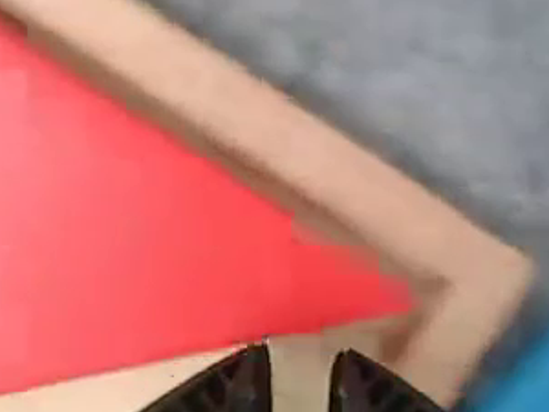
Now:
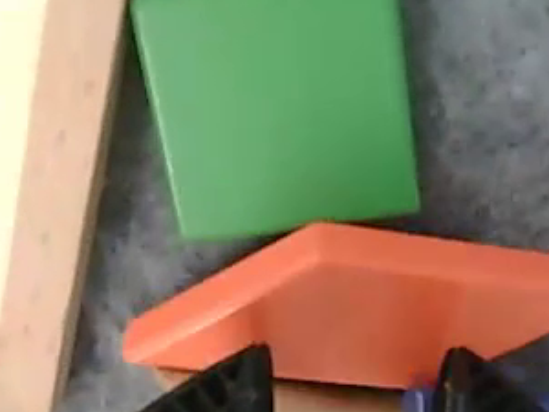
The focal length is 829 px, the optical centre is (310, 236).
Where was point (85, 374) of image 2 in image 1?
out of view
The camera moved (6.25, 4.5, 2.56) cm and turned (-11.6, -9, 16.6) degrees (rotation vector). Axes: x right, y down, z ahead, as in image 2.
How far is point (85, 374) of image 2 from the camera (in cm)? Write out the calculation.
Same point in image 1: out of view, so can't triangulate
Depth by eye ~ 13.9 cm
